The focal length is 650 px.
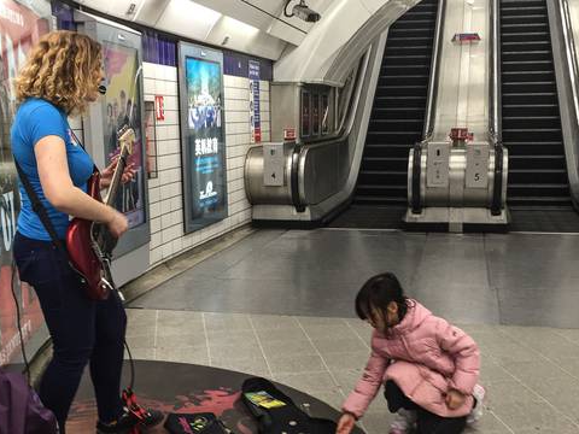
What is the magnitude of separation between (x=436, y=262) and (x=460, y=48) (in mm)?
7648

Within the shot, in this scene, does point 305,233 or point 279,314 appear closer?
point 279,314

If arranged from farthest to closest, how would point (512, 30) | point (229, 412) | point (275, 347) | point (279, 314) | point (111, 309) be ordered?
point (512, 30)
point (279, 314)
point (275, 347)
point (229, 412)
point (111, 309)

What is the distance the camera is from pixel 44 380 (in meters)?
2.28

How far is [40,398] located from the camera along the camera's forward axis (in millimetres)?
2301

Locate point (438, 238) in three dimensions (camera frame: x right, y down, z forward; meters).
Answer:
(1.74, 0.25, 7.70)

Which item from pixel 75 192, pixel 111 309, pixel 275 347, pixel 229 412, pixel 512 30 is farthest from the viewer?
pixel 512 30

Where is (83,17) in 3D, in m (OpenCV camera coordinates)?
(-1.38, -1.34, 4.37)

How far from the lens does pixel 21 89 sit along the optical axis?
2075 mm

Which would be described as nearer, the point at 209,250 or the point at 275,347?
the point at 275,347

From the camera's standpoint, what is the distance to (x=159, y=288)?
5320 mm

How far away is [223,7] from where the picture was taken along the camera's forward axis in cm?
649

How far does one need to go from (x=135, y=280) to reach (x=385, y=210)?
16.2 feet

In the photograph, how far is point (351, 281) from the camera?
556cm

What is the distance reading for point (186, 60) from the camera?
6.28m

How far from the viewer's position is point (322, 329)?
167 inches

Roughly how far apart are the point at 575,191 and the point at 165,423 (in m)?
8.35

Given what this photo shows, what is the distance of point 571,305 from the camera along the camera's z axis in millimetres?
4820

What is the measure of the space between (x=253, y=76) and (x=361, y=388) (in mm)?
6313

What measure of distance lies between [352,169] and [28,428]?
892 cm

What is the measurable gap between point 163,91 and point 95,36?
158cm

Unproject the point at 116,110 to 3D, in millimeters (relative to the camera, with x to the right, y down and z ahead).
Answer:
(-1245, -768, 4674)

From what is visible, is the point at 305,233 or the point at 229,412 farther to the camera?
the point at 305,233
